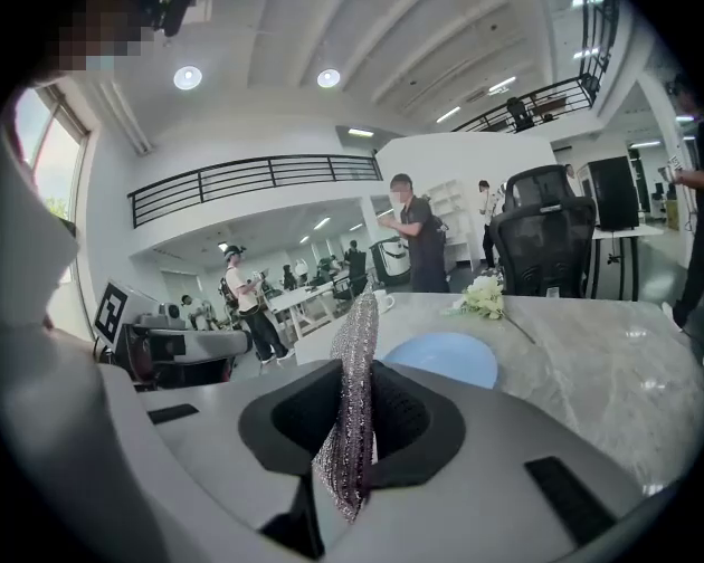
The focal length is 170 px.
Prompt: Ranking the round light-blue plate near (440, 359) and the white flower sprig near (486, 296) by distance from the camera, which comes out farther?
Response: the white flower sprig

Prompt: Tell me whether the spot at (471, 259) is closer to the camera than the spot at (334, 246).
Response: yes

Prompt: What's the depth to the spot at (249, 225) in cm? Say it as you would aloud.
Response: three hundred thirty-seven centimetres

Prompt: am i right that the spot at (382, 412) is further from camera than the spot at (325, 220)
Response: no

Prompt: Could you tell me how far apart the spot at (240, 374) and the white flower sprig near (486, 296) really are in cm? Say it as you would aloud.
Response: two hundred seventy-six centimetres

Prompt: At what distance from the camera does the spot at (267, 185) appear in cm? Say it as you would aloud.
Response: three hundred seven centimetres

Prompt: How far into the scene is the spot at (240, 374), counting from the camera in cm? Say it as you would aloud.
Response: one hundred ninety-four centimetres

